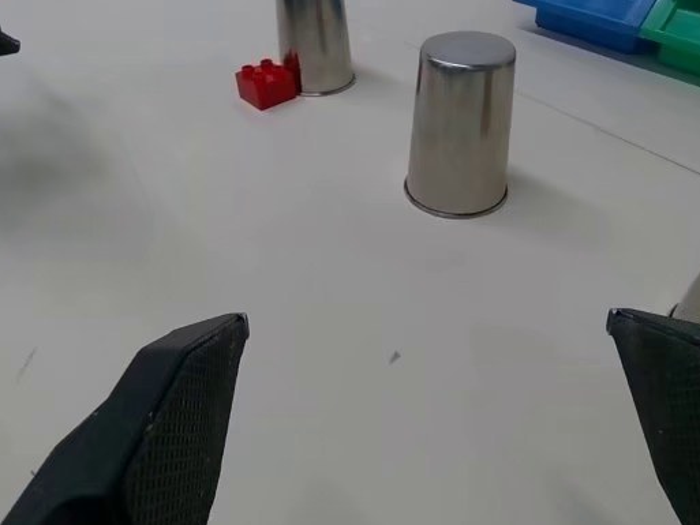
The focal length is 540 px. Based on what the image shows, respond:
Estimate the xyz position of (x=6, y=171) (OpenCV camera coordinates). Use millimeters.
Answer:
(-211, -56, 340)

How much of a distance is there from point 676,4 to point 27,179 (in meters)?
0.461

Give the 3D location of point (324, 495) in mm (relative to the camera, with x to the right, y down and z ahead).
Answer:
(-8, 71, 162)

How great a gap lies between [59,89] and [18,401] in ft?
0.973

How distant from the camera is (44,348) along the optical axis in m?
0.232

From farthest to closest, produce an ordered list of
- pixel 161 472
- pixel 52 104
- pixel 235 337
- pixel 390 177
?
pixel 52 104 → pixel 390 177 → pixel 235 337 → pixel 161 472

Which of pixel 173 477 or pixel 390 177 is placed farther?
pixel 390 177

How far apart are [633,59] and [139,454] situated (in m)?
0.484

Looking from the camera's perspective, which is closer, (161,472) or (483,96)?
(161,472)

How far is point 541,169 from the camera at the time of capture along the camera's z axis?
317 millimetres

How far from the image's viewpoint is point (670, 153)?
1.065 feet

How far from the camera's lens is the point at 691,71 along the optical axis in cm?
40.2

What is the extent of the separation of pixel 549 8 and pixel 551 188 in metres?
0.236

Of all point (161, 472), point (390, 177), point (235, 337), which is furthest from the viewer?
point (390, 177)

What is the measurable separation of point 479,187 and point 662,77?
9.37 inches

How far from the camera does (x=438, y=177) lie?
278 millimetres

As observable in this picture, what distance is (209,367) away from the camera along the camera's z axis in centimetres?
8.4

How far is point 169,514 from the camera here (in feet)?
0.219

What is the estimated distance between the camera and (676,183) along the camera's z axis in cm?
30.2

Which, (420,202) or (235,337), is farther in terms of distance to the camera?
(420,202)

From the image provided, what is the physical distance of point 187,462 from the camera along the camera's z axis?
72mm

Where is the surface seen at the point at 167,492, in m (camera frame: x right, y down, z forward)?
(-0.022, 0.028, 0.066)

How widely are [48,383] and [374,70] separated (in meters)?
0.322
